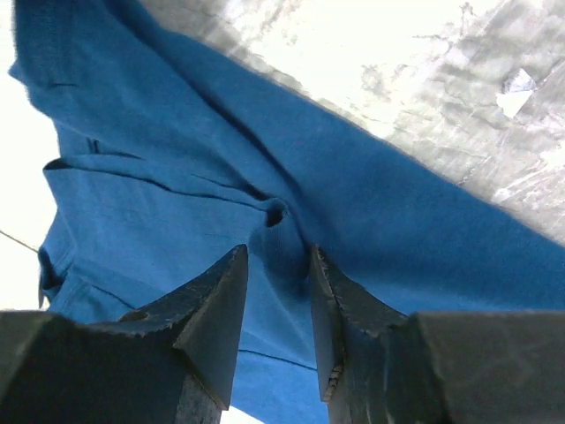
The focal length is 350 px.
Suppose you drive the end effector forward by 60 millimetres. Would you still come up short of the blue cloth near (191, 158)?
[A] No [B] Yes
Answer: [A]
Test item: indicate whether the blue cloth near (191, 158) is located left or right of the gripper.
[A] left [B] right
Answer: [A]
